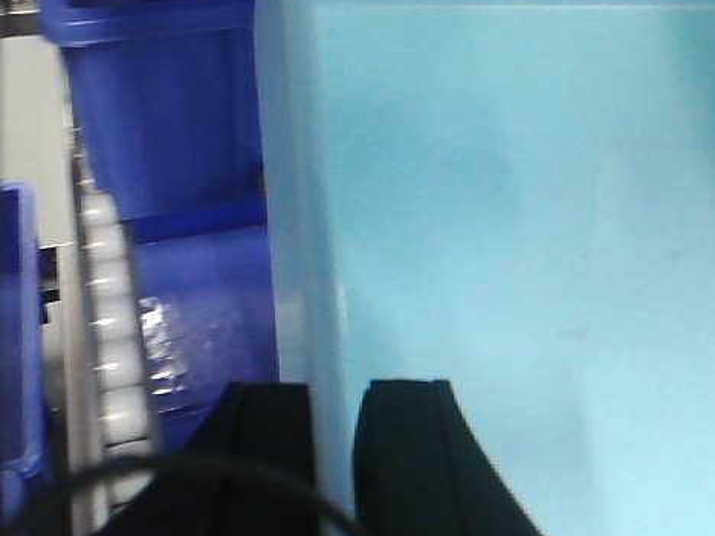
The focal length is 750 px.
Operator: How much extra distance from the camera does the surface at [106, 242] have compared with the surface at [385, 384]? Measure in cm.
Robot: about 45.7 cm
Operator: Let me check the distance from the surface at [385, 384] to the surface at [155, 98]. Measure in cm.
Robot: about 35.9 cm
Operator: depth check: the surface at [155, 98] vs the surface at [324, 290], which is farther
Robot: the surface at [155, 98]
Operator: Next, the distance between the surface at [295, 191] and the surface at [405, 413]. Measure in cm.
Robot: about 4.2 cm
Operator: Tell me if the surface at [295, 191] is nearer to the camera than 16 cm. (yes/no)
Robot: yes
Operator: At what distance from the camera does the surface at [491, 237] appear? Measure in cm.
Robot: about 21.9 cm
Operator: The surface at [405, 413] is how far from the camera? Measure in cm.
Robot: about 9.9 cm
